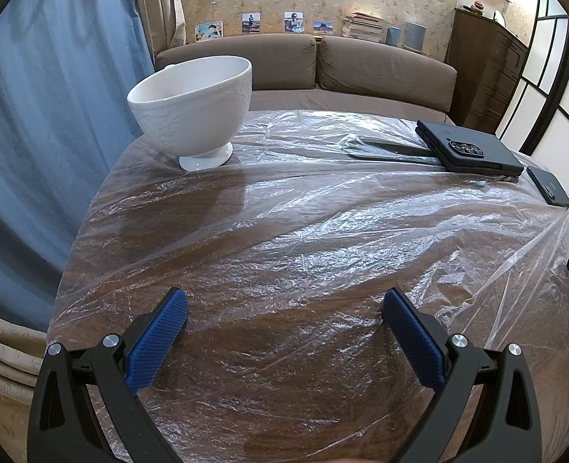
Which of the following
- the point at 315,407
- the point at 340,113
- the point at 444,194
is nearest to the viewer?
the point at 315,407

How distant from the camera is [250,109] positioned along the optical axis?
1036 millimetres

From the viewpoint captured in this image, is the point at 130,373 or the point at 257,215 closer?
the point at 130,373

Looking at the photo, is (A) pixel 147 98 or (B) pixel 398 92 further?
(B) pixel 398 92

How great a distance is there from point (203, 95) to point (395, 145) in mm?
161

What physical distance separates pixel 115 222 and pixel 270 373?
0.14 meters

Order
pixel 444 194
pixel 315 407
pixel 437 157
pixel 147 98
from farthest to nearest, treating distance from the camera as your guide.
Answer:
pixel 437 157 > pixel 444 194 > pixel 147 98 > pixel 315 407

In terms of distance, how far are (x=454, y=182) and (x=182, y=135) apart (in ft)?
0.69

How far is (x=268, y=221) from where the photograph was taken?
135mm

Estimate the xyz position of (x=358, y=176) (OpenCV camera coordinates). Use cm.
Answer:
(5.2, -3.9, 15.8)

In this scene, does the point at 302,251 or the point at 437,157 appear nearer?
the point at 302,251

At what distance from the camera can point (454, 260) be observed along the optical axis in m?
0.12

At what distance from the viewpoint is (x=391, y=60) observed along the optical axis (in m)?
0.98

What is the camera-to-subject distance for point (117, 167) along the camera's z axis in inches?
6.64

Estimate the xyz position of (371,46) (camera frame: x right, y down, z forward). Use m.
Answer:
(0.486, -1.024, 0.940)

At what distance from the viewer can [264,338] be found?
100 mm

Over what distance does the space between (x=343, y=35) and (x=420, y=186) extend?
150.5 cm

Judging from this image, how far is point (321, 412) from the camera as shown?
0.08 meters

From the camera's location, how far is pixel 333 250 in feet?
0.41

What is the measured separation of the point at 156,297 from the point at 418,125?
0.853 feet

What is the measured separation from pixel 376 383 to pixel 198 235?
4.79 inches

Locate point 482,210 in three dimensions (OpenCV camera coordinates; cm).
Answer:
(16.5, -1.7, 14.4)

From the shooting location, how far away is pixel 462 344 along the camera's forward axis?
5.8cm
